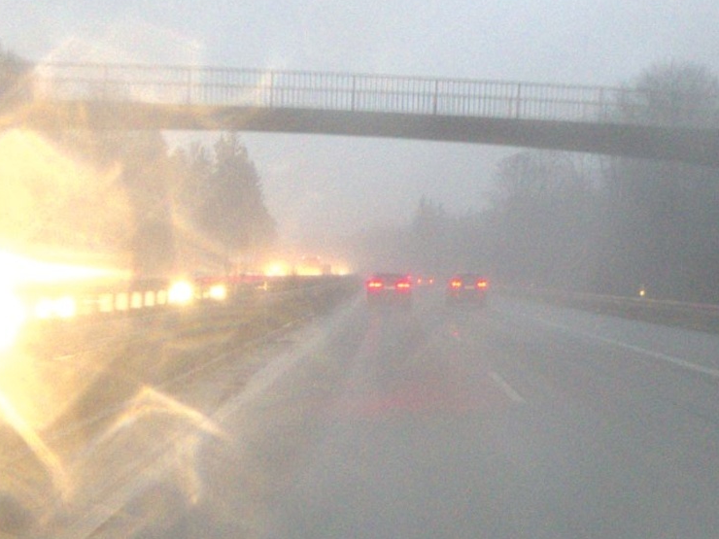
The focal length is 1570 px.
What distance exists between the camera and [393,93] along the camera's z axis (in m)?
45.8

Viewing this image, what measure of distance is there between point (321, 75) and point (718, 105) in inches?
423

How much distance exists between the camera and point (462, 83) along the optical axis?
42.1m

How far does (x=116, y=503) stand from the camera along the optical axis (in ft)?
34.6

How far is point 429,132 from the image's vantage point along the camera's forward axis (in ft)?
141

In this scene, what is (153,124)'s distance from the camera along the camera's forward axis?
142 ft

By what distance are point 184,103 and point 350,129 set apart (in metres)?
4.54

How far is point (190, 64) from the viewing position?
42436 millimetres

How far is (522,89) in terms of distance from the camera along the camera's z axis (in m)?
42.3

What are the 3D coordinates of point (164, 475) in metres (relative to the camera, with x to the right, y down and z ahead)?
(-1.51, 1.52, 12.29)

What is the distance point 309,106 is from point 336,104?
0.74m

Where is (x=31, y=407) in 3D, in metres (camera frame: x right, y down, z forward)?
(-2.97, 1.19, 14.39)

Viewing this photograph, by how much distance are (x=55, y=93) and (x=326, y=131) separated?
288 inches

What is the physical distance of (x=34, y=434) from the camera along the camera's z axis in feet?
43.4

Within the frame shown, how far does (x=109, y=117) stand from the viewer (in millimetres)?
43215

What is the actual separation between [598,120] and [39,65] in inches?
594

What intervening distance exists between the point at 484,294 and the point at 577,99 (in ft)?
111

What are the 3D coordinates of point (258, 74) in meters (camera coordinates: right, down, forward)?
(-2.67, -4.99, 42.16)
